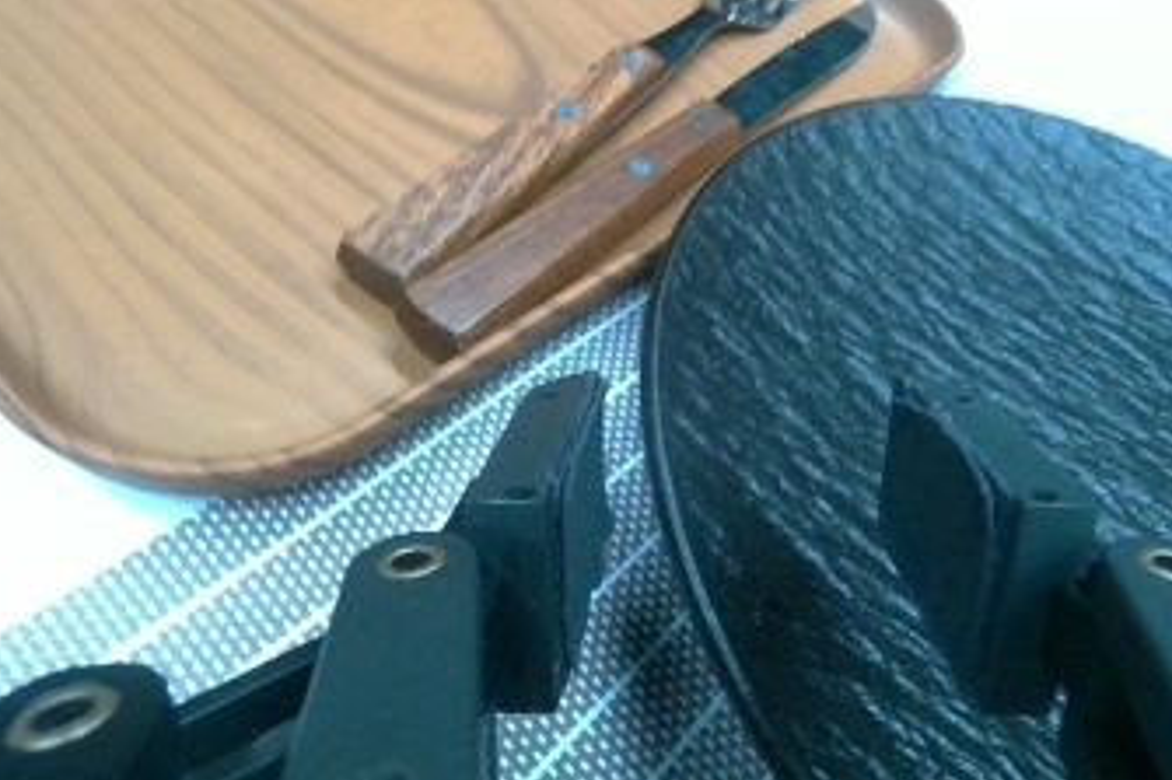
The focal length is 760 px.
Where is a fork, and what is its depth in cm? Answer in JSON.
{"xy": [477, 190], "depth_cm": 14.7}
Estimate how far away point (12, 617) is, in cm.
10.0
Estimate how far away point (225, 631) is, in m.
0.106
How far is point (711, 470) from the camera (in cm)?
11.5
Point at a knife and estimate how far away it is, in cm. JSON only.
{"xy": [530, 260], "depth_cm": 14.0}
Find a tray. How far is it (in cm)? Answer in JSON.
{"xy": [183, 131], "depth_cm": 15.0}
